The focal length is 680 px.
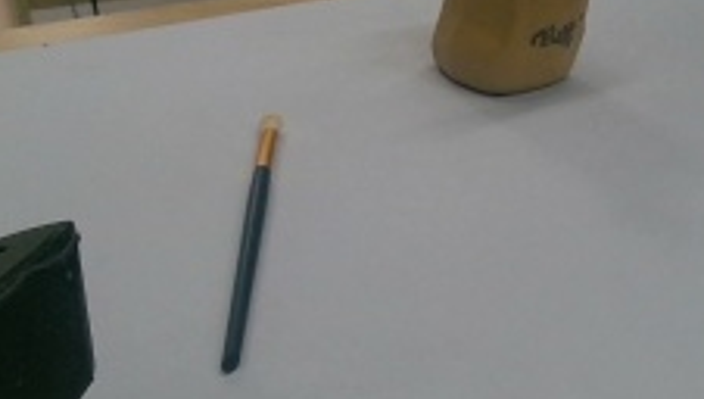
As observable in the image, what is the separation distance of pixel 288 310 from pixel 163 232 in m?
0.06

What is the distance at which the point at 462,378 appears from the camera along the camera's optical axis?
203mm

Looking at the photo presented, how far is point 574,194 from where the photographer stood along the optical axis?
0.967ft

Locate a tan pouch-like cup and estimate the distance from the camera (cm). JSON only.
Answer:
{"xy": [515, 10], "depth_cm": 34.9}

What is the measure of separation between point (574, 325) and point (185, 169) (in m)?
0.17

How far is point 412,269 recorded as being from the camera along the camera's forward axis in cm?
24.5

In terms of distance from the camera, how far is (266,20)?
45.8cm

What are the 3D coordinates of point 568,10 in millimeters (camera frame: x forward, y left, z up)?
(361, -114, 99)

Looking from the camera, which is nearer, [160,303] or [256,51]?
[160,303]

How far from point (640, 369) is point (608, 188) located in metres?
0.11

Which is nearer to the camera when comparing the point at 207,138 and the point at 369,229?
the point at 369,229

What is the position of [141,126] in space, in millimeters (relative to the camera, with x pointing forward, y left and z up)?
(326, 101, 35)

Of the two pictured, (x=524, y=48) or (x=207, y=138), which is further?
(x=524, y=48)

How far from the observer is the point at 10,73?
368 mm

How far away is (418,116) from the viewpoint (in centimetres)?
34.8

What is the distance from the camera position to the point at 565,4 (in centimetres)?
35.7

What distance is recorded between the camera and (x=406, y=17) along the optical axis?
18.89 inches

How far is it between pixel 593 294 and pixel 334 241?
0.314 ft
